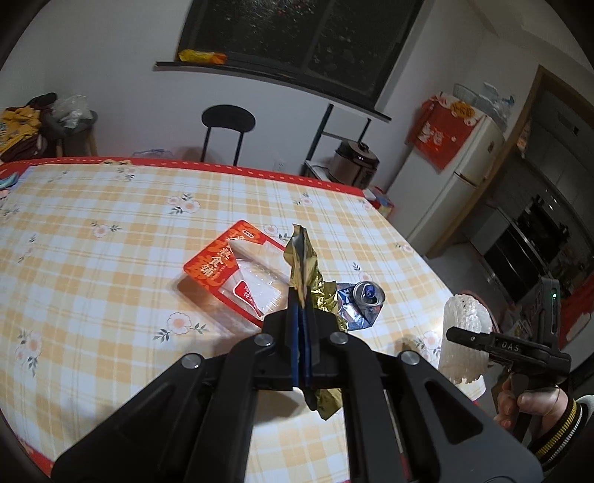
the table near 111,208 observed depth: 0.32 m
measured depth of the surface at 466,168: 1.21 m
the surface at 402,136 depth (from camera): 1.63 m
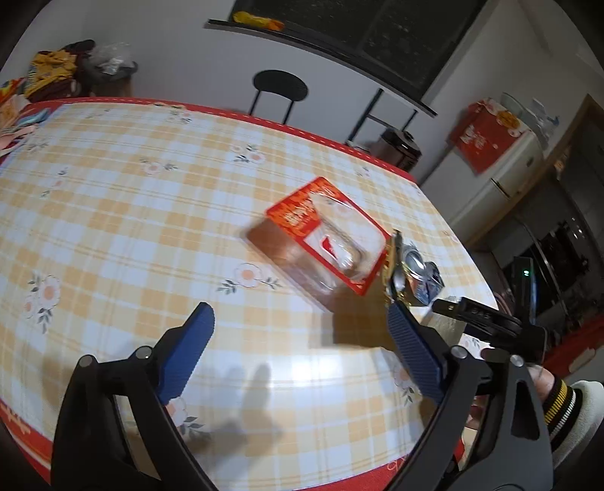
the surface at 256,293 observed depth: 0.24 m
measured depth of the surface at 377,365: 0.24 m
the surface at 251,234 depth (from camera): 0.28 m
